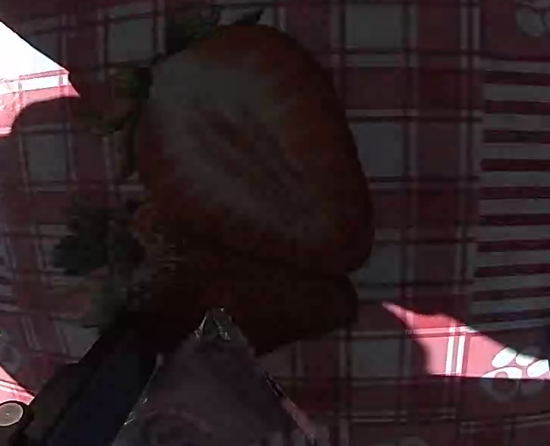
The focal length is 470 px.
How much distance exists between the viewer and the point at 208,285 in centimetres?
11.4

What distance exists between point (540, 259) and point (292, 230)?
0.063m

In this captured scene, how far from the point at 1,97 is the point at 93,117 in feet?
0.116

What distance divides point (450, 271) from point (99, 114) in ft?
0.321

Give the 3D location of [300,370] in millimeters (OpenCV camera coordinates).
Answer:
(6, 42, 129)

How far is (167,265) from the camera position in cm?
11.7

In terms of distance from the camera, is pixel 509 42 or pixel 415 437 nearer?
pixel 509 42

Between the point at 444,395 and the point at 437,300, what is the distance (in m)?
0.034

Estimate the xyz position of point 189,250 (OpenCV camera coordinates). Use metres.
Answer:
(-0.021, 0.007, 0.114)

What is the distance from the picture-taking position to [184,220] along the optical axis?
0.367 ft

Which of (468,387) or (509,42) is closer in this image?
(509,42)

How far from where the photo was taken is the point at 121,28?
0.105 m

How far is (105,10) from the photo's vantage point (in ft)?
0.339

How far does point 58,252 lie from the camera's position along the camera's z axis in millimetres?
129

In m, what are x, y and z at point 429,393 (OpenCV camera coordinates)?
(0.044, 0.051, 0.125)

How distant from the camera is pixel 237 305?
0.114 meters

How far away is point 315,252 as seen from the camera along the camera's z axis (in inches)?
4.30

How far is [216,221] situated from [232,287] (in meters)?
0.017

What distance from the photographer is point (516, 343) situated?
0.377 ft

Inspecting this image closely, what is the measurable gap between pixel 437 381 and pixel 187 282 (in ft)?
0.246

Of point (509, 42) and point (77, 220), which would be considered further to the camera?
point (77, 220)
